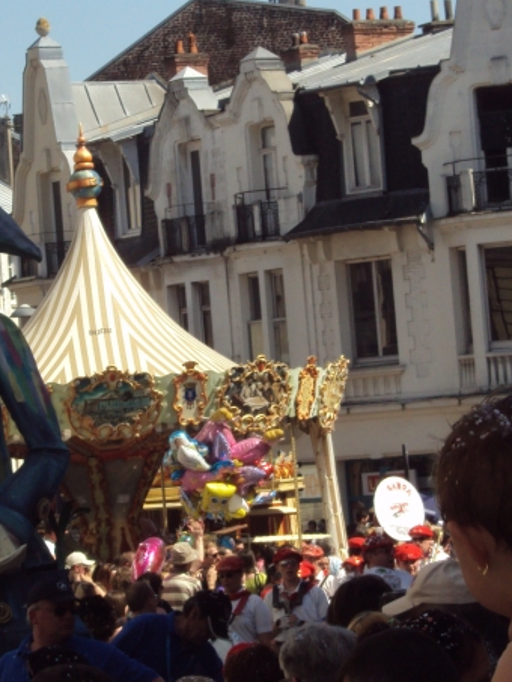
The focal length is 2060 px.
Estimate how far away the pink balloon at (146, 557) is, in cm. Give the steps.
Opposite edges: (160, 537), (134, 579)
Real size ≈ 43.6 cm
Apparent size = √((160 − 134)² + (579 − 537)²) = 49 px
Distance from the camera = focal length × real size ÷ apparent size = 2060 × 43.6 ÷ 49 = 1833.0 cm
